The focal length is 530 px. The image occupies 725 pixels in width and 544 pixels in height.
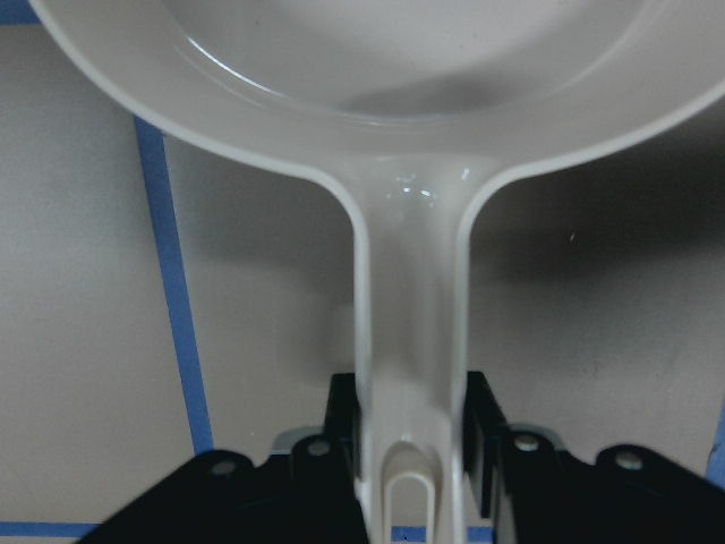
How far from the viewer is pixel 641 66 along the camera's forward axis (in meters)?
0.17

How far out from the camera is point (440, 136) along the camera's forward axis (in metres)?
0.18

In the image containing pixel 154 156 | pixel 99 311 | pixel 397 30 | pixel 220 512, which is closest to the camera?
pixel 220 512

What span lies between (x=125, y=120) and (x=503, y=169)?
143 mm

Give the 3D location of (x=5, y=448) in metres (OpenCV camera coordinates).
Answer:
(-0.174, 0.084, 0.250)

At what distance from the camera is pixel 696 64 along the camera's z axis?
147 mm

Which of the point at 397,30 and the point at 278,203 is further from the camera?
the point at 278,203

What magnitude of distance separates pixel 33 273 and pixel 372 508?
16.9 cm

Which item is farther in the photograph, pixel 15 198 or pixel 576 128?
pixel 15 198

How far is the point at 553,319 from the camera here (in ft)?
0.71

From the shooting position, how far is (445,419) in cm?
15.1

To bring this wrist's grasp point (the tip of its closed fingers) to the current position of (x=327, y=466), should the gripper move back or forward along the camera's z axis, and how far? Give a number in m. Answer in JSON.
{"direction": "back", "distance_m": 0.057}

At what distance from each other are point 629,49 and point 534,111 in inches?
1.40

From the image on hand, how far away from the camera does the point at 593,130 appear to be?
5.76 inches

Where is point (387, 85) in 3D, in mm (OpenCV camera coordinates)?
(6, -65, 185)

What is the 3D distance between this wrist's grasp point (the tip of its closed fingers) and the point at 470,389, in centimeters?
2.4

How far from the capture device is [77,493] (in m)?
0.26

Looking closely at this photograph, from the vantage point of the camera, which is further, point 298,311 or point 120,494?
point 120,494

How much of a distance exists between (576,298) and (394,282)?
9.7 centimetres

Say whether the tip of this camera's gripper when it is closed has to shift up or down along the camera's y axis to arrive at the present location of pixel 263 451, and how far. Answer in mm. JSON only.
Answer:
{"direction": "down", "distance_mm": 45}

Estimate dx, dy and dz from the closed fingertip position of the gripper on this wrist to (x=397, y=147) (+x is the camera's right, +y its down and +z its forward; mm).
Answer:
(-3, -78, 13)

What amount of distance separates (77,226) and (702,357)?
26.2 centimetres

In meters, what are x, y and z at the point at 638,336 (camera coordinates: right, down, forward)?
(0.110, 0.027, 0.219)

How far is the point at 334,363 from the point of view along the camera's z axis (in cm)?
22.8

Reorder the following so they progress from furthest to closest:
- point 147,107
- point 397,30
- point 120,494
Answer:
1. point 120,494
2. point 397,30
3. point 147,107

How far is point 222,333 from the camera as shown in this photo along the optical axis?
0.738ft

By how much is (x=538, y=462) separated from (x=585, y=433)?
151mm
